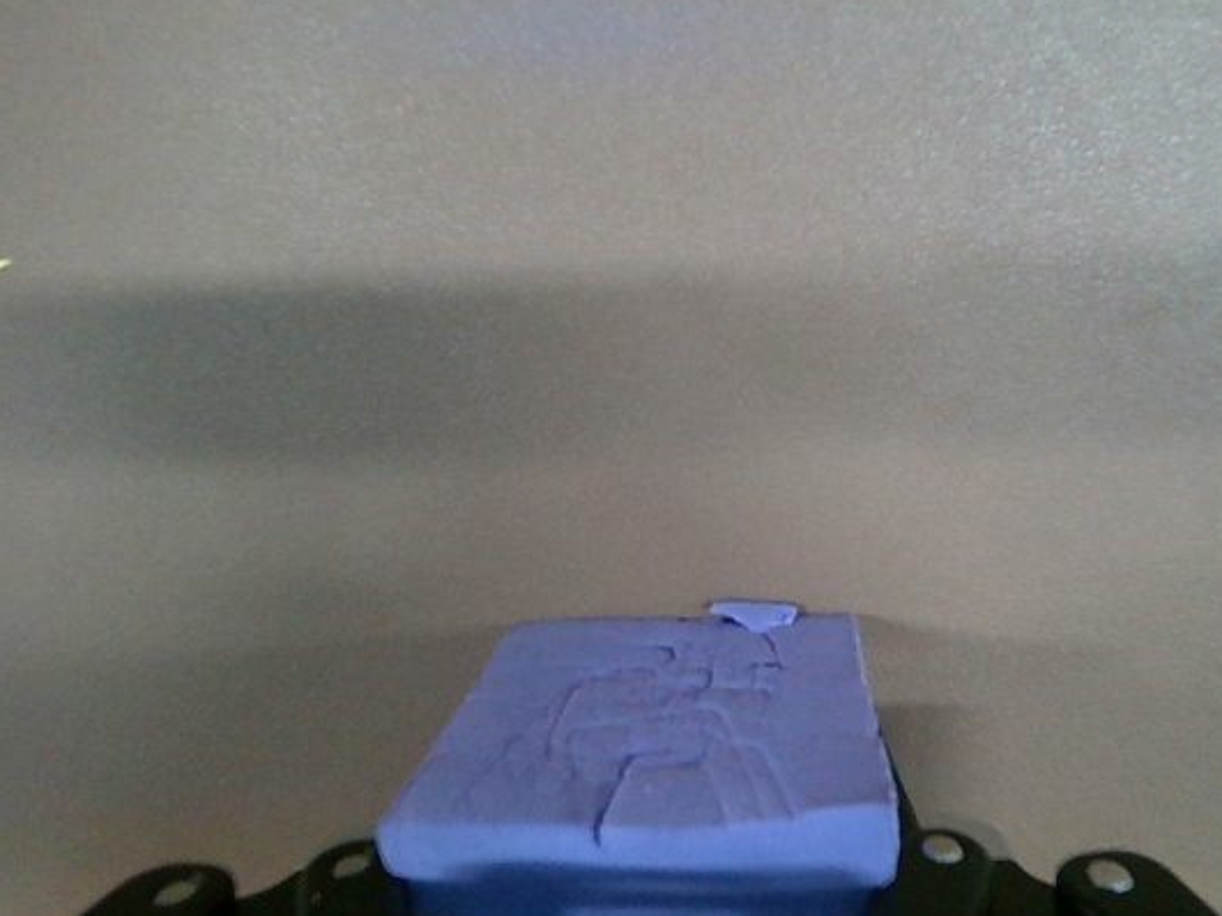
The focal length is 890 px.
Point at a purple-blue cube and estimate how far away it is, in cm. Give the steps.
Pixel: (652, 799)
Endpoints: (401, 794), (894, 794)
Span in pixels = 894 - 401 = 493 px
True span: about 5.8 cm
Depth = focal length * true span / span in pixels = 890 * 5.8 / 493 = 10.5 cm
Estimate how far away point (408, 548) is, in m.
0.16
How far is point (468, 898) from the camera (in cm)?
10.1
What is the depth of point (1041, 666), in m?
0.16
